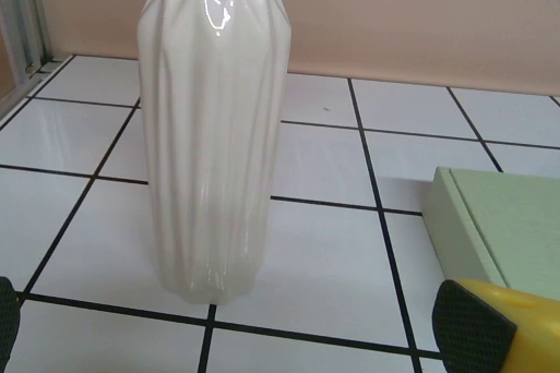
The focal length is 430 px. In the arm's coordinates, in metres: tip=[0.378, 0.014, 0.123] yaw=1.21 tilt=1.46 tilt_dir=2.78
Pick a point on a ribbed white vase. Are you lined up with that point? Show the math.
Ribbed white vase: pixel (215, 31)
Going straight down, the gripper lands: below the picture
Error right in the picture ≈ -0.004 m
Error up in the picture ≈ 0.079 m
Picture right, in the arm's axes = (cos(yaw), sin(yaw)) = (cos(1.21), sin(1.21)) = (0.353, 0.936)
Picture up, in the arm's axes = (-sin(yaw), cos(yaw)) = (-0.936, 0.353)
Move = error right × picture right + error up × picture up = -0.004 × (0.353, 0.936) + 0.079 × (-0.936, 0.353) = (-0.075, 0.024) m
Target = tip + move = (0.378, 0.014) + (-0.075, 0.024) = (0.303, 0.038) m
Length of the move = √((-0.075)² + 0.024²) = 0.079 m
Lined up (within 0.02 m)? 0.079 ≥ 0.02, so no
